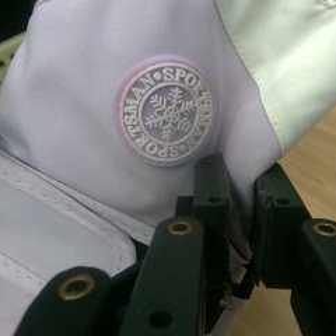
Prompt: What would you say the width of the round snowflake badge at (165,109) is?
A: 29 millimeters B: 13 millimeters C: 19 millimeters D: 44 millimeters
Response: A

